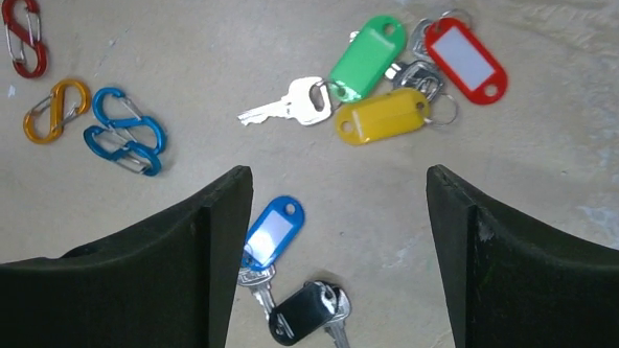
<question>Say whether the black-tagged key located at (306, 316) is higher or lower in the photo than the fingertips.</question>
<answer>lower</answer>
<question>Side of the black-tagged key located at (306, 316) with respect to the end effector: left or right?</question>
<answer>left</answer>
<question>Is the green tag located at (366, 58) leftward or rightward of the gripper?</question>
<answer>right</answer>
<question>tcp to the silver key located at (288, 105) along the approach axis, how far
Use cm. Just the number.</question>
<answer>6.7</answer>
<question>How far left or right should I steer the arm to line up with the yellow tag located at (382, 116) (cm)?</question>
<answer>right 2.2</answer>
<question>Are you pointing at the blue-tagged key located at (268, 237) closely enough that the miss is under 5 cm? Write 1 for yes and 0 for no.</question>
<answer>0</answer>
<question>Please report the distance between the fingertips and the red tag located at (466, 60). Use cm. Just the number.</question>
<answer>9.3</answer>
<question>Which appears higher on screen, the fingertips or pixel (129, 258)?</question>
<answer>the fingertips</answer>
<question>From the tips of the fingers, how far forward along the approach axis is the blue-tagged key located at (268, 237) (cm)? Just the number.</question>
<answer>1.5</answer>
